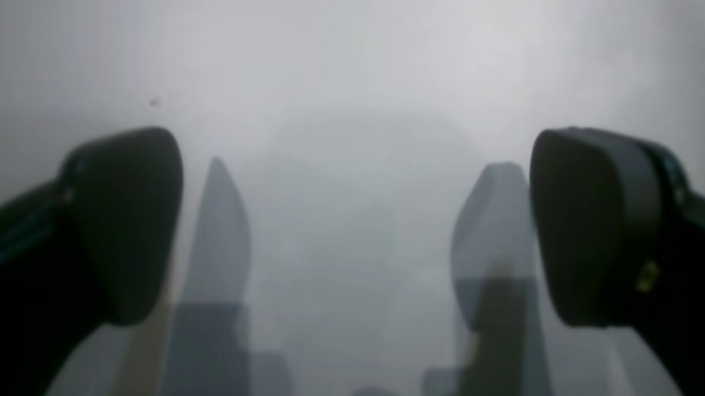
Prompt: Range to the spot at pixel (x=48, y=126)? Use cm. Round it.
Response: 14 cm.

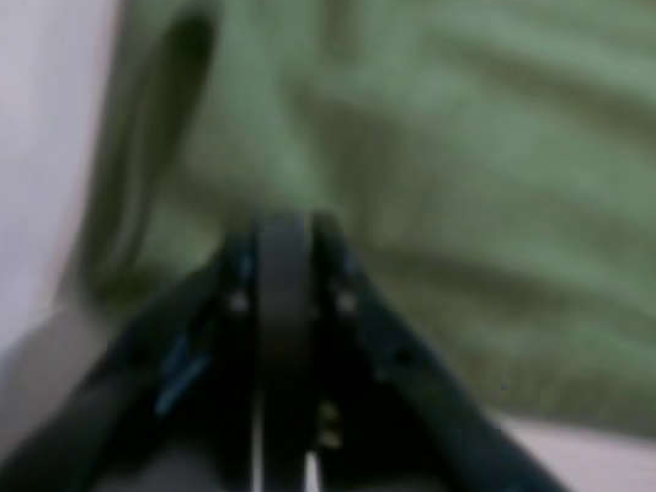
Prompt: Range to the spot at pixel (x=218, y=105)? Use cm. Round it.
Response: 16 cm.

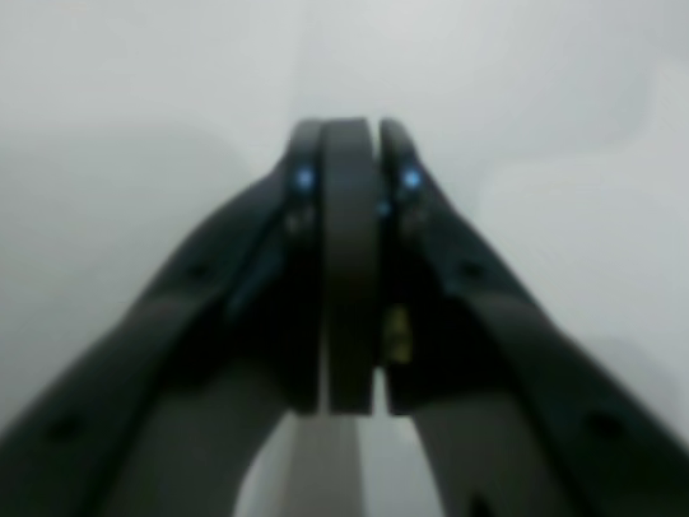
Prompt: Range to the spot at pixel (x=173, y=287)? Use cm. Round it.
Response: 8 cm.

